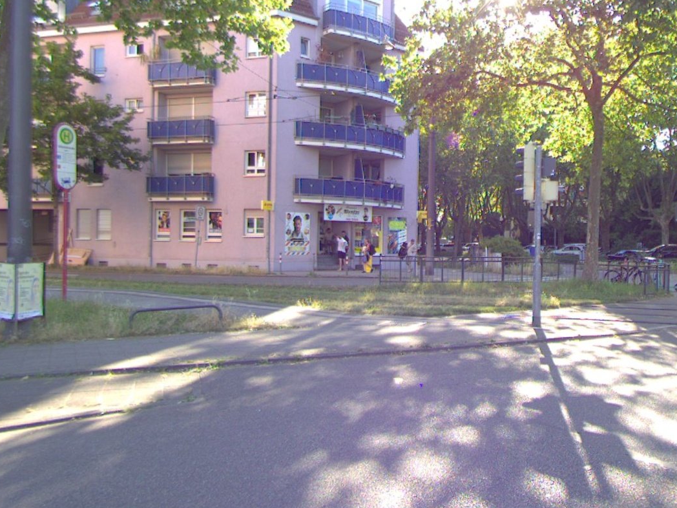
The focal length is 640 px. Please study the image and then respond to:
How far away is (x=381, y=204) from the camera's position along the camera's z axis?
35158mm

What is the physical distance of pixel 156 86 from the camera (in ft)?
112

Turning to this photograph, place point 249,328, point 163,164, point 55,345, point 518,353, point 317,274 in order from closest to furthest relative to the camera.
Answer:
point 518,353 < point 55,345 < point 249,328 < point 317,274 < point 163,164

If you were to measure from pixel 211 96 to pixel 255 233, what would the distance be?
6.94 m

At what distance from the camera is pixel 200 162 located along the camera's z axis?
1333 inches

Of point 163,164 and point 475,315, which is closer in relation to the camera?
point 475,315

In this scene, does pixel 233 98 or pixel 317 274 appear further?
pixel 233 98

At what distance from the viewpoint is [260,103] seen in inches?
1251

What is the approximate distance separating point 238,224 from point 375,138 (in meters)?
8.23

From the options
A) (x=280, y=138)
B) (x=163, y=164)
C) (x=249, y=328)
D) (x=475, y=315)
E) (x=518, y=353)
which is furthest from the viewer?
(x=163, y=164)

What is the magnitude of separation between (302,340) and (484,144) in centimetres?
3385

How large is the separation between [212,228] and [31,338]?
73.6 ft

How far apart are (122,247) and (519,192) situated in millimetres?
27165

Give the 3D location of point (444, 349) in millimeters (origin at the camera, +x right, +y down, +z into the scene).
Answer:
(1541, 1352, 9202)

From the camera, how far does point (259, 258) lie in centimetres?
3177

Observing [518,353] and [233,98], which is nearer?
[518,353]

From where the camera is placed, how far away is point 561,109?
21.5m

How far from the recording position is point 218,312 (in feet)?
41.4

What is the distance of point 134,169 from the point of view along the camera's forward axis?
114 ft

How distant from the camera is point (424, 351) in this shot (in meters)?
9.17

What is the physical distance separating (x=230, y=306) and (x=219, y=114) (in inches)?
840

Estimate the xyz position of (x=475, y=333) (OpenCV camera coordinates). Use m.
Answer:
(2.26, 1.26, 10.29)

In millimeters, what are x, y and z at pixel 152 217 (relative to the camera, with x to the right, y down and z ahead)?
(-9299, -1820, 34459)
